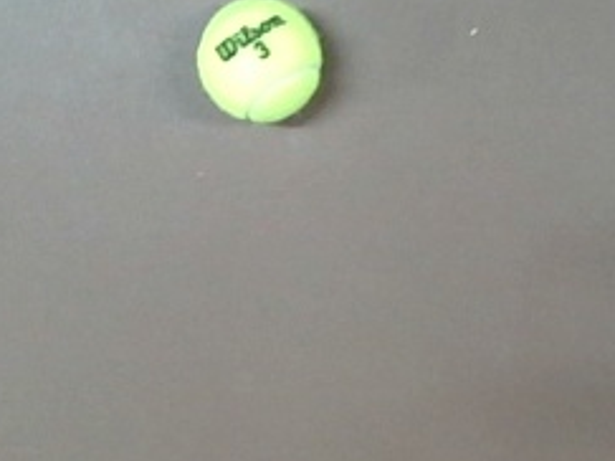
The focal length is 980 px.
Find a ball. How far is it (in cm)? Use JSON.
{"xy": [259, 56], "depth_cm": 53.1}
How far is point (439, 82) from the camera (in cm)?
58.3
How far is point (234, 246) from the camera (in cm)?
61.3
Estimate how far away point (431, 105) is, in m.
0.586
